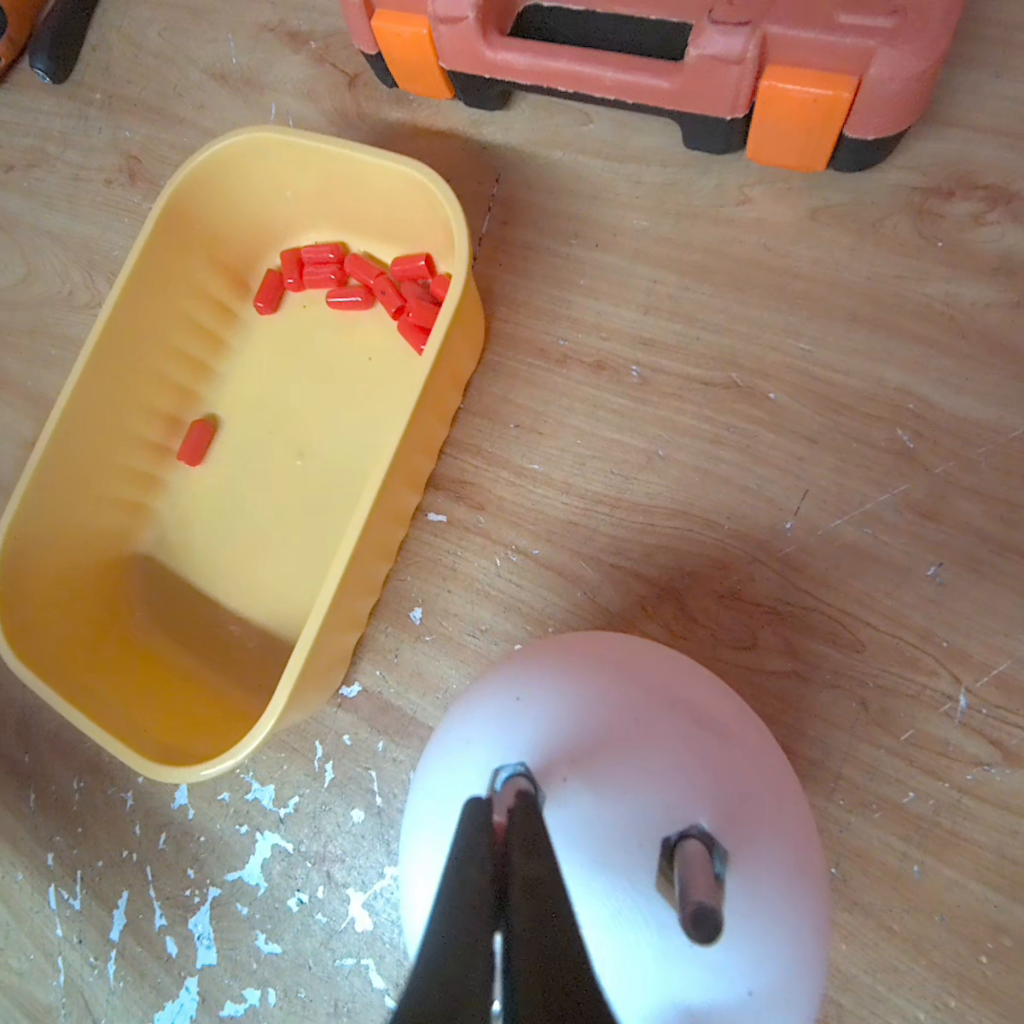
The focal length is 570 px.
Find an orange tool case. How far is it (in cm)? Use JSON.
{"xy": [801, 83], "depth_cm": 21.6}
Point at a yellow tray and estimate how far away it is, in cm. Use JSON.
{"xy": [181, 591], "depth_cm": 29.9}
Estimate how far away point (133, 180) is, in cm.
37.5
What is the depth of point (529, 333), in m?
0.279
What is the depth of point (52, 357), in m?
0.363
